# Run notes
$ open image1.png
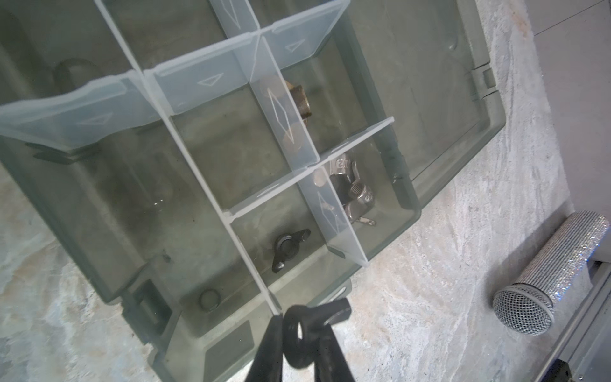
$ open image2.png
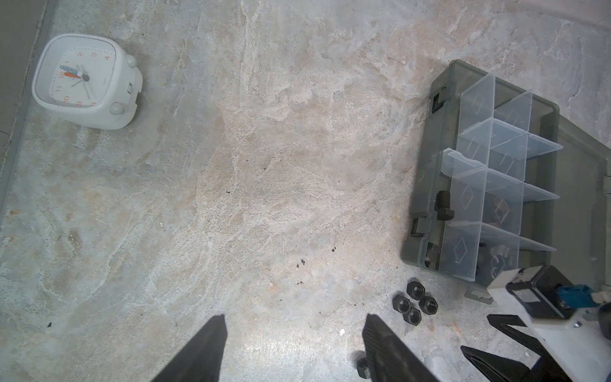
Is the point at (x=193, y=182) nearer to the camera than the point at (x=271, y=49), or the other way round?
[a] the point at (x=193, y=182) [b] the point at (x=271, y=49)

[a]

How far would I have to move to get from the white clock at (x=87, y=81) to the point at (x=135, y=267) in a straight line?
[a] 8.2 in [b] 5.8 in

[a]

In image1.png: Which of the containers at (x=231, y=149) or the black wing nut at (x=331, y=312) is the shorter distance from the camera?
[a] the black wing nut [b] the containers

[a]

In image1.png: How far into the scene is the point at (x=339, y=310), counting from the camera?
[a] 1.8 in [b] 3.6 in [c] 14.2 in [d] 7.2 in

[b]

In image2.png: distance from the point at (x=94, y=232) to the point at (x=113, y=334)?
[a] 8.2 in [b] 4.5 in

[b]

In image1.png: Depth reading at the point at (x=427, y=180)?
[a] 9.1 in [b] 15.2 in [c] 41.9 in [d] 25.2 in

[a]

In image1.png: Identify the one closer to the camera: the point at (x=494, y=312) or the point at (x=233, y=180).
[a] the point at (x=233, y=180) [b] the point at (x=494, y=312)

[a]

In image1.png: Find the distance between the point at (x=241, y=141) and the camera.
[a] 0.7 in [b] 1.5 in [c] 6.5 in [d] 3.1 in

[c]

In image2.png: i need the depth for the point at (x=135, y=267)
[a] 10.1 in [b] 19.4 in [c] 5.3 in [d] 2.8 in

[a]

